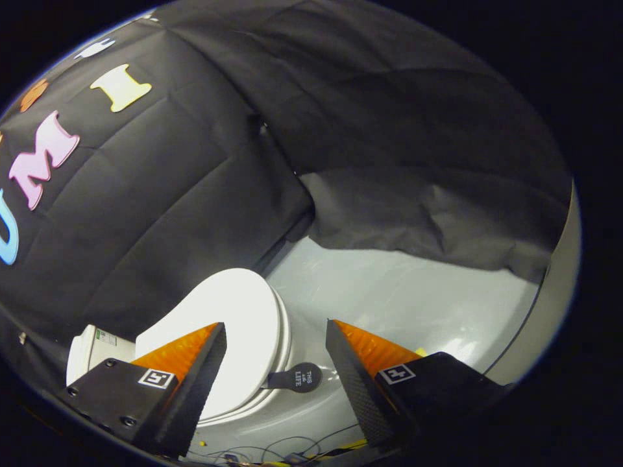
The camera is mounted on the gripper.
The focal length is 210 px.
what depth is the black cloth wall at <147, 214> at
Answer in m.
Approx. 0.519 m.
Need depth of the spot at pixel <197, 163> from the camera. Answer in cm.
Approx. 57.8 cm.
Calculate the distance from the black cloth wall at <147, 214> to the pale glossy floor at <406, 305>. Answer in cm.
Approx. 82.4 cm.
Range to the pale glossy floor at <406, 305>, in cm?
Approx. 50.7 cm.
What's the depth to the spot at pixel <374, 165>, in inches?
Approx. 24.6 in.
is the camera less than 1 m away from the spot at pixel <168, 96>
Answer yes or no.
Yes.
